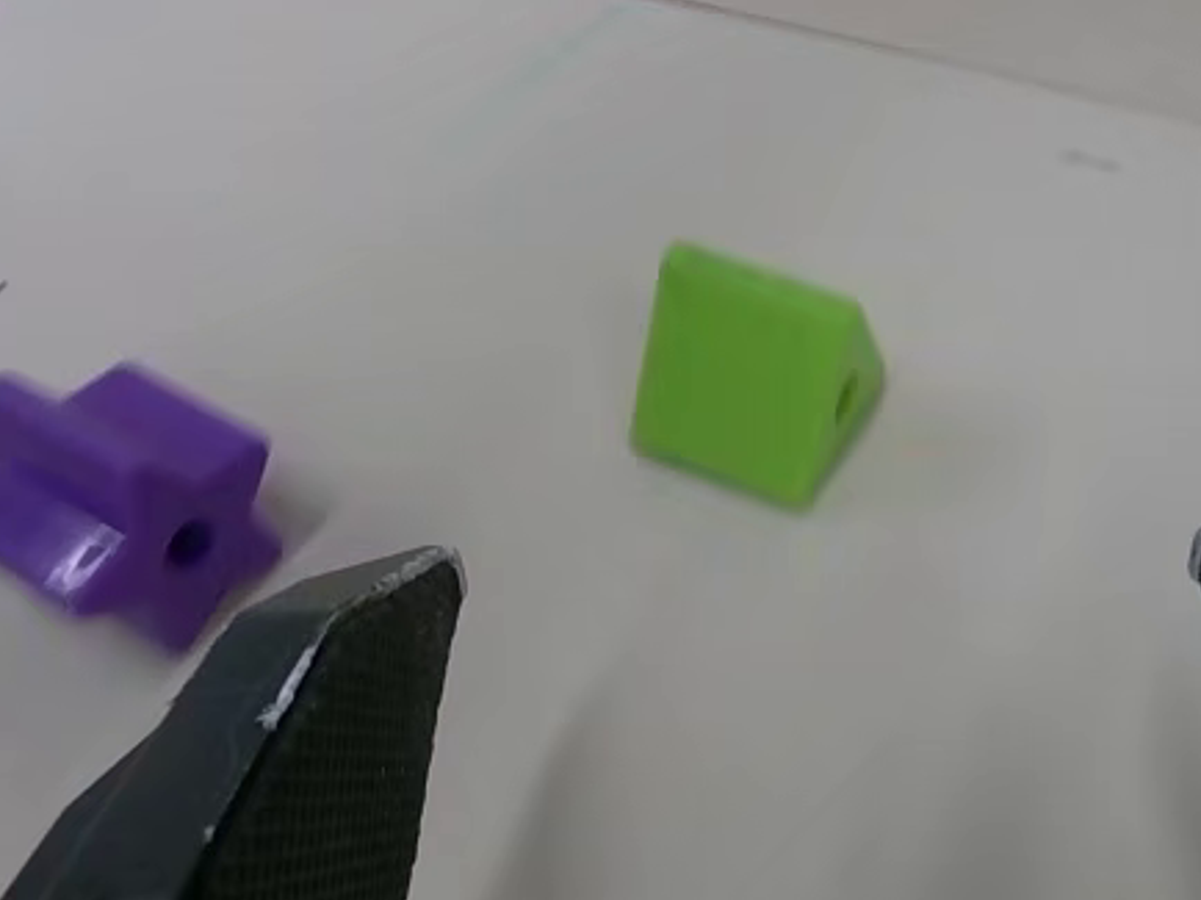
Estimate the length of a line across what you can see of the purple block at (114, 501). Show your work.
Actual size ≈ 3.4 cm
Edge pixels: (58, 602), (176, 392)
Size in pixels = √((176 − 58)² + (602 − 392)²) = 241 px
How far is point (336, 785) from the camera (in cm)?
7.2
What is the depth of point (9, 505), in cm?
14.3
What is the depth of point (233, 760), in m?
0.062
